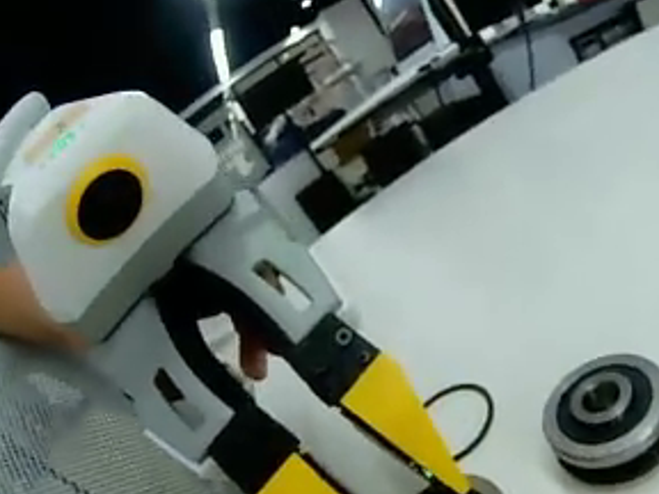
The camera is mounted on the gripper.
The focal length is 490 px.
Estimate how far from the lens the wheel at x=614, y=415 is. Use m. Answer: 0.112 m.
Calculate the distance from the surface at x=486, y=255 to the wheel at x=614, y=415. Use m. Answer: 0.186 m.
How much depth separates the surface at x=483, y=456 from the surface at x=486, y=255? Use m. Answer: 0.133 m.
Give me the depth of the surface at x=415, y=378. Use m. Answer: 0.231 m.
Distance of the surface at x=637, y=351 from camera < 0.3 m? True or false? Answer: True.
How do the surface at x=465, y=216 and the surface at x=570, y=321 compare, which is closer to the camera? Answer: The surface at x=570, y=321.
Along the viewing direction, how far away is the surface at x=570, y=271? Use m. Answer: 0.218 m.
